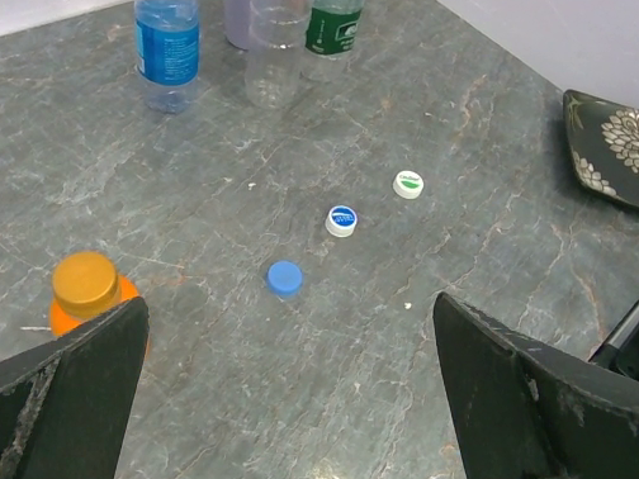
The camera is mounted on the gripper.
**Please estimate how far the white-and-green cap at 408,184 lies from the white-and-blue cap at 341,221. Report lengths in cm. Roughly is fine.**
Looks like 10 cm.

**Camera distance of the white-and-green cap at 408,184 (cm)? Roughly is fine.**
56 cm.

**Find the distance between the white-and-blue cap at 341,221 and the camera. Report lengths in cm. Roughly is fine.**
Estimated at 51 cm.

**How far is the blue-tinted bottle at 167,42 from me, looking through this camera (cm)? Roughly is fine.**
That's 48 cm.

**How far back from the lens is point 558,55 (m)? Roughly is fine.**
It's about 0.77 m away.

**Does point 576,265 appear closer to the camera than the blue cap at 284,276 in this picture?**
no

